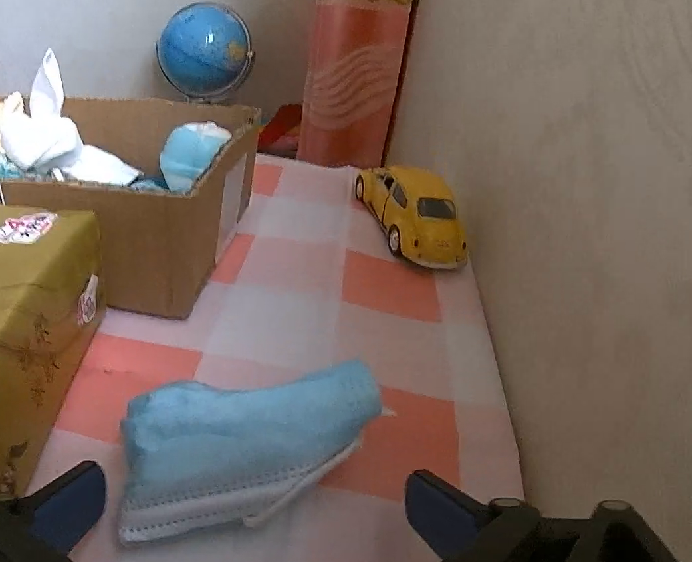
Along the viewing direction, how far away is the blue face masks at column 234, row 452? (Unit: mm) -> 126
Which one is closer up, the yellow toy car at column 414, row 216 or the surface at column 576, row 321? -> surface at column 576, row 321
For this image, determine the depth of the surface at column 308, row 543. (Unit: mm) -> 141
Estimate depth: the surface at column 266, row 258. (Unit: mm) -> 276
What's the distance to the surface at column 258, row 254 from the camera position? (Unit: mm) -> 278
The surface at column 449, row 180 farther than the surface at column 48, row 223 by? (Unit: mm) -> 255
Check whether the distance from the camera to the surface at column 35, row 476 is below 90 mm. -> No.
